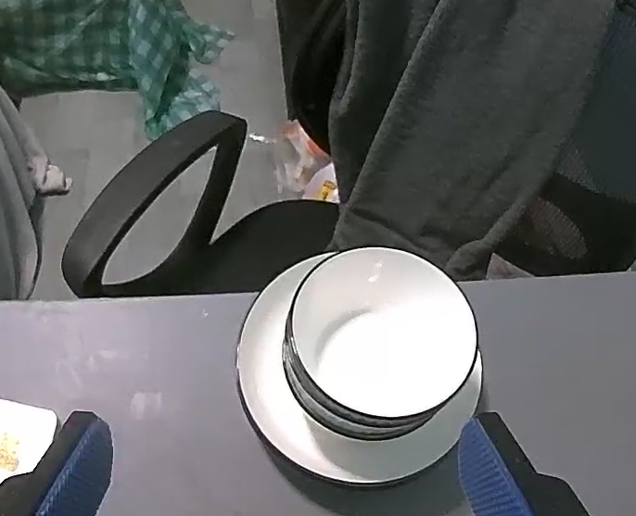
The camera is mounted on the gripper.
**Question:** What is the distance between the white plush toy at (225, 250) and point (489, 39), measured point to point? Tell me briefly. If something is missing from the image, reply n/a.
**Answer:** n/a

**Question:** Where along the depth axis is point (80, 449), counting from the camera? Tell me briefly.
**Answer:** Roughly 3.8 inches.

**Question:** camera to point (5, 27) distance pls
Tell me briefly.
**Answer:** Somewhere near 45.1 inches.

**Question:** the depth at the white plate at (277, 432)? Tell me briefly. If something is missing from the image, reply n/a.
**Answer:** About 12.9 inches.

